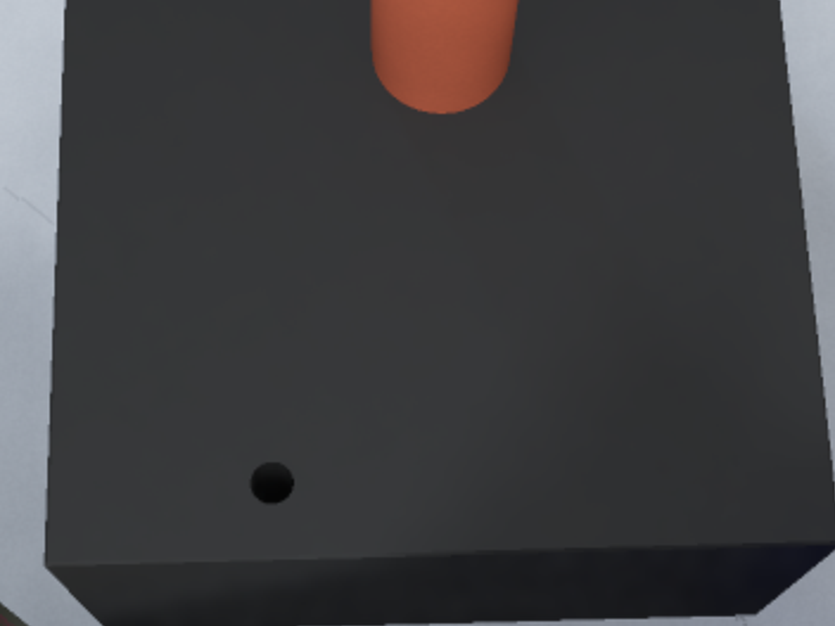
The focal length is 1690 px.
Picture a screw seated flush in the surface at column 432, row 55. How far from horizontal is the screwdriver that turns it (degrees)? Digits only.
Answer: 0
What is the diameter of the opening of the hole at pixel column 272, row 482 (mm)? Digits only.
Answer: 6
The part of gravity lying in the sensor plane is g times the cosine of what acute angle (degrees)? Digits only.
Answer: 70
